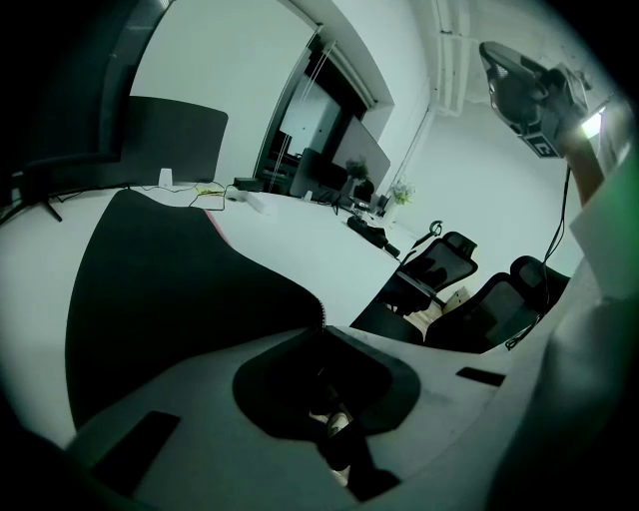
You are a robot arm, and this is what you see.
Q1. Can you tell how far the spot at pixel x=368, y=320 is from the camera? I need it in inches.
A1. 25.9 in

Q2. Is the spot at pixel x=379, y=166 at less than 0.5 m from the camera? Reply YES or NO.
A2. NO

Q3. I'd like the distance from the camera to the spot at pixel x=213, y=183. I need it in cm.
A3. 45.4 cm

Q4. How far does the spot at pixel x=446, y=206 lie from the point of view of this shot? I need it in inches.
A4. 76.4 in

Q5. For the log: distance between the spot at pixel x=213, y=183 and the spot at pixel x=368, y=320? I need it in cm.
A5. 87.0 cm

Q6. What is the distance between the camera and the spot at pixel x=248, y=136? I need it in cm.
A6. 60.2 cm

